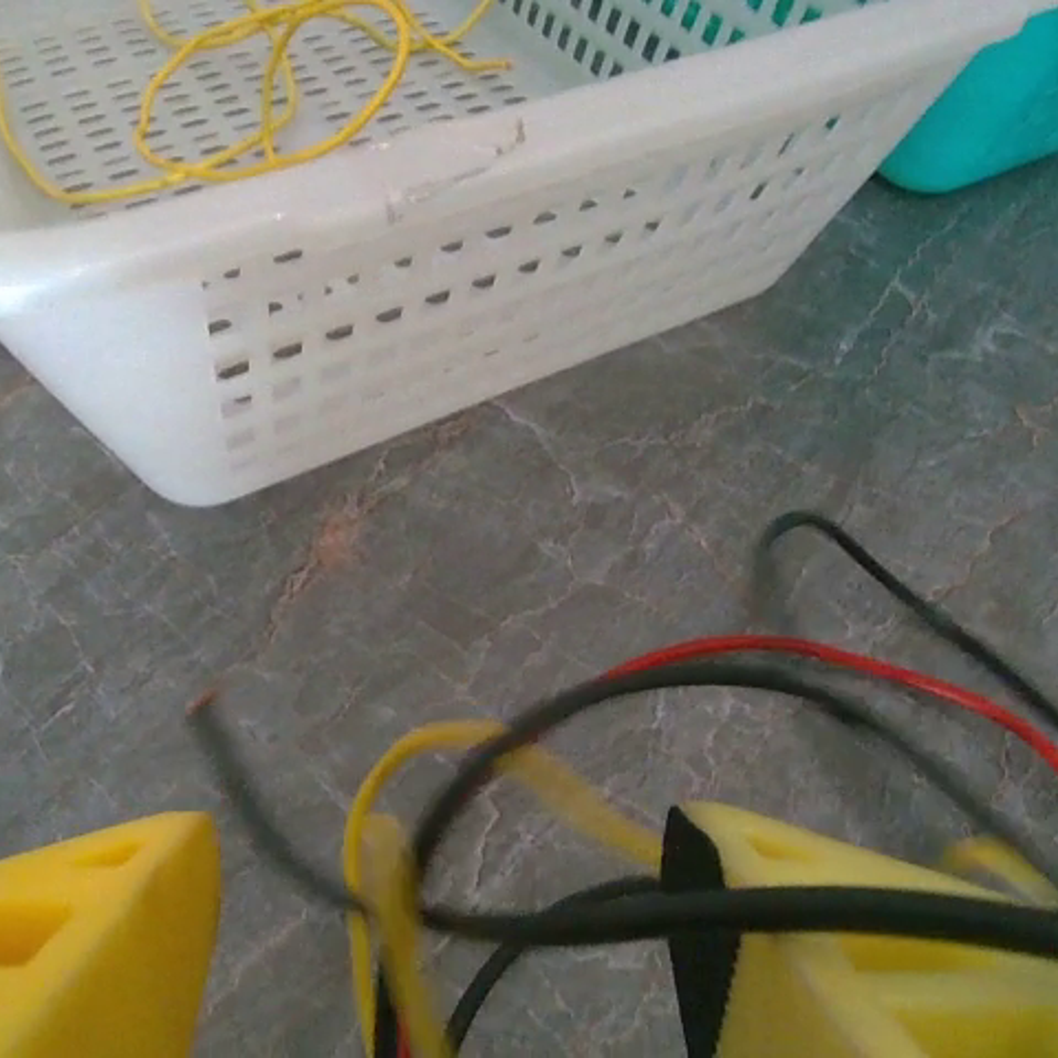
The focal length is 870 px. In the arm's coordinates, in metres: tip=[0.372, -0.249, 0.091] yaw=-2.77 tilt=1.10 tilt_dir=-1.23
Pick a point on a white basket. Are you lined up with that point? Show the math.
White basket: pixel (243, 331)
Spot straight below the gripper: (414, 984)
Error right in the picture ≈ -0.032 m
Error up in the picture ≈ 0.086 m
Picture right, in the arm's axes = (cos(yaw), sin(yaw)) = (cos(-2.77), sin(-2.77)) = (-0.932, -0.363)
Picture up, in the arm's axes = (-sin(yaw), cos(yaw)) = (0.363, -0.932)
Move = error right × picture right + error up × picture up = -0.032 × (-0.932, -0.363) + 0.086 × (0.363, -0.932) = (0.061, -0.069) m
Target = tip + move = (0.372, -0.249) + (0.061, -0.069) = (0.433, -0.318) m
Length of the move = √(0.061² + (-0.069)²) = 0.092 m
Lined up (within 0.02 m)? 0.092 ≥ 0.02, so no
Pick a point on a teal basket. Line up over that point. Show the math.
Teal basket: pixel (1045, 89)
Spot straight below the gripper: (414, 984)
Error right in the picture ≈ 0.184 m
Error up in the picture ≈ 0.231 m
Picture right, in the arm's axes = (cos(yaw), sin(yaw)) = (cos(-2.77), sin(-2.77)) = (-0.932, -0.363)
Picture up, in the arm's axes = (-sin(yaw), cos(yaw)) = (0.363, -0.932)
Move = error right × picture right + error up × picture up = 0.184 × (-0.932, -0.363) + 0.231 × (0.363, -0.932) = (-0.088, -0.282) m
Target = tip + move = (0.372, -0.249) + (-0.088, -0.282) = (0.284, -0.531) m
Length of the move = √((-0.088)² + (-0.282)²) = 0.295 m
Lined up before the move (within 0.02 m)? 0.295 ≥ 0.02, so no
